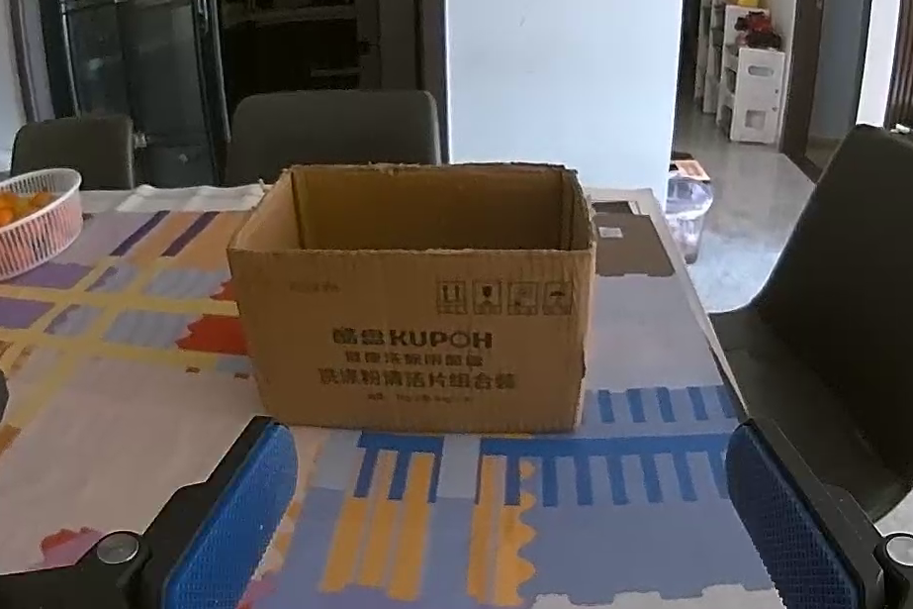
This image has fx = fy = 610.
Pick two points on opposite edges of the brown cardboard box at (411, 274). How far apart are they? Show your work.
True size ≈ 20.4 cm
Edge pixels: (411, 166), (411, 429)
Size in the image = 429 - 166 = 263 px
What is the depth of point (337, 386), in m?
0.402
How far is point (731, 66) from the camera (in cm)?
355.0
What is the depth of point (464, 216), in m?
0.498
